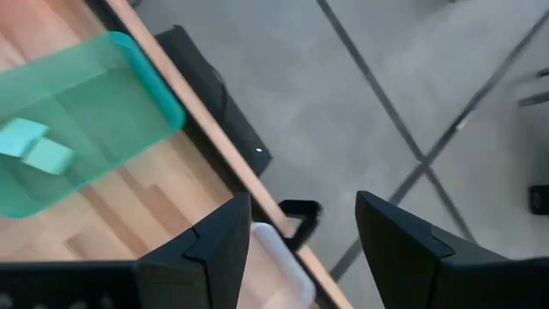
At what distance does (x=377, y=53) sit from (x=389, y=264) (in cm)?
197.5

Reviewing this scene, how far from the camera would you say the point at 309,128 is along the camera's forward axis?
4.898ft

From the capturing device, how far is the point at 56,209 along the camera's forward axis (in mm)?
316

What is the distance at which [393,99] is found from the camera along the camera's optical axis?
5.974ft

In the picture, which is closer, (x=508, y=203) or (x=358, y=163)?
(x=358, y=163)

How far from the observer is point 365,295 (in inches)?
57.63

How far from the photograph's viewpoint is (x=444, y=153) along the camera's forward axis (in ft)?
6.456

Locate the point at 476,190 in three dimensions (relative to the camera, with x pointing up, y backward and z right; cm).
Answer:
(-27.0, -206.0, 147.3)

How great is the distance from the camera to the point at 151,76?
1.063 ft

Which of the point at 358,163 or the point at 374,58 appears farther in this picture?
the point at 374,58

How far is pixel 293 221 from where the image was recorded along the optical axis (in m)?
0.458

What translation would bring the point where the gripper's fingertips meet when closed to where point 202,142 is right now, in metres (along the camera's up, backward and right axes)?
(0.035, -0.280, -0.118)

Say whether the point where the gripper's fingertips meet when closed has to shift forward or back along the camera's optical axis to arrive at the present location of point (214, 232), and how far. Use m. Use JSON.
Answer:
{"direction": "back", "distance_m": 0.037}

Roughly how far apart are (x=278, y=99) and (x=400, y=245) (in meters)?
1.396

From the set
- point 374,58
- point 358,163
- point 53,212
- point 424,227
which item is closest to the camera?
point 424,227

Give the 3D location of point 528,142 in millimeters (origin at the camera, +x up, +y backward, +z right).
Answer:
(116, -2493, 2260)

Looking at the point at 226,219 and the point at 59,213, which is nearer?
the point at 226,219

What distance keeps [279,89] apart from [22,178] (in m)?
1.231

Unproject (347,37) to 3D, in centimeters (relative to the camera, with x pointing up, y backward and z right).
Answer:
(73.3, -172.7, 42.6)

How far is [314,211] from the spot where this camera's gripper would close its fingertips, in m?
0.319

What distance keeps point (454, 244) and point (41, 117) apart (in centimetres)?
41.2

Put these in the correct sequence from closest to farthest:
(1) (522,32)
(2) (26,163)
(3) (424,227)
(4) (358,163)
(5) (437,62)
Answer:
1. (3) (424,227)
2. (2) (26,163)
3. (4) (358,163)
4. (5) (437,62)
5. (1) (522,32)

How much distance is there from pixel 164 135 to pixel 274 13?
1.364m

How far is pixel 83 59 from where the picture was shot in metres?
0.320

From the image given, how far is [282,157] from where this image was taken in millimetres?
1402

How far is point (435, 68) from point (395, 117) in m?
0.645

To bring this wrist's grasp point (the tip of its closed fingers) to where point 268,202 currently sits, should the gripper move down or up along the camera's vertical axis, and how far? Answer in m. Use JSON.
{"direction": "down", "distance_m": 0.053}
